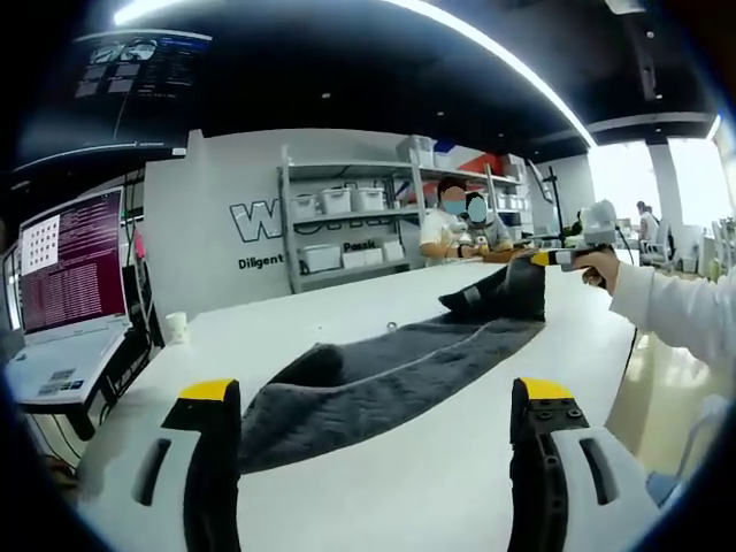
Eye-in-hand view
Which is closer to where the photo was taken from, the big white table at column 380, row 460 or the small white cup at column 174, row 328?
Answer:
The big white table is nearer the lens.
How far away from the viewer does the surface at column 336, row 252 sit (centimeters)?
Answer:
The surface at column 336, row 252 sits about 259.1 cm away.
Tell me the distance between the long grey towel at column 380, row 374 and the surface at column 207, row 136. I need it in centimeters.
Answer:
My estimate is 328.1 cm.
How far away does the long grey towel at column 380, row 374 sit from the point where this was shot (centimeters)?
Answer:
About 33.2 cm.
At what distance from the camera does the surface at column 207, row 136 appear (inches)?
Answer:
83.5 in or so.
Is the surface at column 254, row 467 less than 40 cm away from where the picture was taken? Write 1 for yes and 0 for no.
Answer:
1
